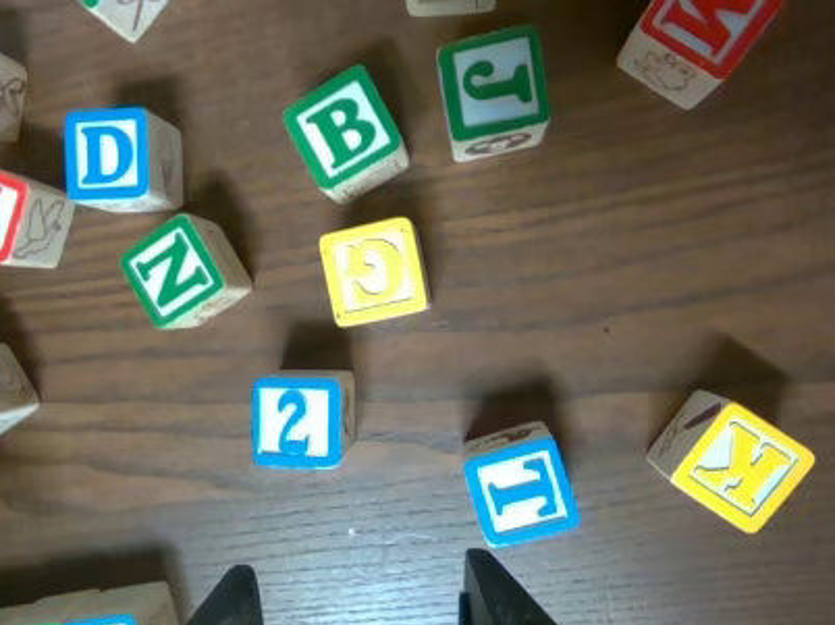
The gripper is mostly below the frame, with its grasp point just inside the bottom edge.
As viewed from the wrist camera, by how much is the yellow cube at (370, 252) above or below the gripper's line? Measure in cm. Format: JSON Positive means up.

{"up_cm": 1.7}

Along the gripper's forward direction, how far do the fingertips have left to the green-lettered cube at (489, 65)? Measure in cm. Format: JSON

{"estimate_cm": 15.1}

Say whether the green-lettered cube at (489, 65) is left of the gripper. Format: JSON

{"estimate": false}

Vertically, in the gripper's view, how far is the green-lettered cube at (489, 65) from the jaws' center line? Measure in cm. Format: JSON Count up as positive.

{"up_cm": 7.1}

